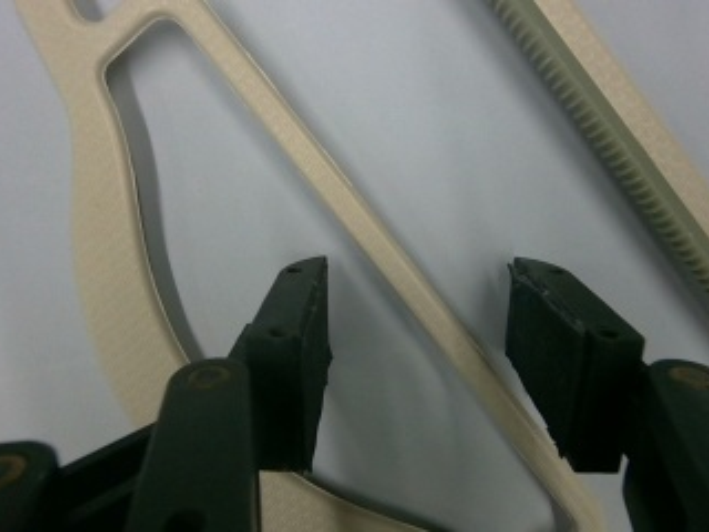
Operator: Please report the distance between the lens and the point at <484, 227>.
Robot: Looks like 104mm.
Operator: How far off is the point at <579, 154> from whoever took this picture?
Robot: Somewhere near 101mm.
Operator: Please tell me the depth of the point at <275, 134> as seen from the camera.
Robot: Looks like 105mm.
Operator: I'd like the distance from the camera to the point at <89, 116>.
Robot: The depth is 107mm.
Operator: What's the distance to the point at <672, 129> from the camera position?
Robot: Around 99mm.
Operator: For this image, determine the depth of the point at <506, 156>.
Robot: 102mm or so.
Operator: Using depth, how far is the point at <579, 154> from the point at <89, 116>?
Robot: I'd say 106mm.
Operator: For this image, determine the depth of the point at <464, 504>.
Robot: Somewhere near 108mm.
